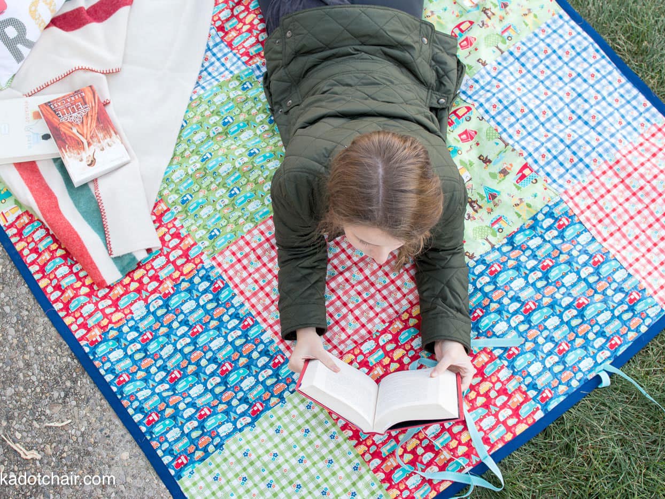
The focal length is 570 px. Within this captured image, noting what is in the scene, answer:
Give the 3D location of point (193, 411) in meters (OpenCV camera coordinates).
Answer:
(-0.44, 0.51, 1.83)

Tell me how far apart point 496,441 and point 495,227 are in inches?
27.5

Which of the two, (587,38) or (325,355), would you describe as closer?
(325,355)

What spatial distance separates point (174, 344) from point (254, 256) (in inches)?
15.3

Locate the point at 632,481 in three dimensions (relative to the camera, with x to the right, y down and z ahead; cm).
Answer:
(93, 72, 177)

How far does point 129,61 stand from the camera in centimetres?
208

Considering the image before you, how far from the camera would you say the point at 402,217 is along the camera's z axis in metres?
1.23

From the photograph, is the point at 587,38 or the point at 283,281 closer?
the point at 283,281

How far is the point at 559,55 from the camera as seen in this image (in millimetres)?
2095

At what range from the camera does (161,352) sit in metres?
1.88

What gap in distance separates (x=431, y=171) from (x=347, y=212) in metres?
0.21

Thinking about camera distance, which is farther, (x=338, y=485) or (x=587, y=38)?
(x=587, y=38)

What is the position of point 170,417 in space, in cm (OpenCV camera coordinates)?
(-51, 53, 183)

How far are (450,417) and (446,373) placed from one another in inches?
5.3

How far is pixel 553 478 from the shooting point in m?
1.79

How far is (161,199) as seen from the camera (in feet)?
6.62

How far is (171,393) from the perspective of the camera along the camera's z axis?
1846mm

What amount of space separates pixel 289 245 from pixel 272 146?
520 mm

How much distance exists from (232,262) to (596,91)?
1.44 meters

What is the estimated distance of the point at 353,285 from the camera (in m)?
1.93

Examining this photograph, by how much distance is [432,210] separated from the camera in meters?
1.28
